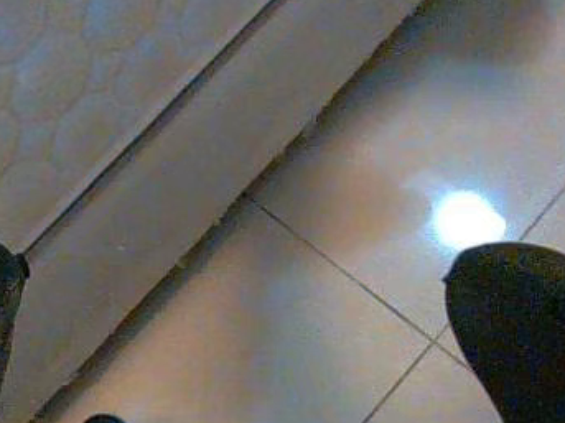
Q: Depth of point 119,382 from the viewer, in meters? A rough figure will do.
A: About 0.71 m.
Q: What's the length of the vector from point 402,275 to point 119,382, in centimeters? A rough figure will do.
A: Roughly 32 cm in a straight line.
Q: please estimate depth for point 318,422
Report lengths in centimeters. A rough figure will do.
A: 68 cm.
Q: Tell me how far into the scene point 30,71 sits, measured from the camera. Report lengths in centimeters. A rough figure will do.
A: It's about 38 cm away.
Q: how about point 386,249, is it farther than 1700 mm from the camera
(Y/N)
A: N
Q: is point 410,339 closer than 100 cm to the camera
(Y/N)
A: Y
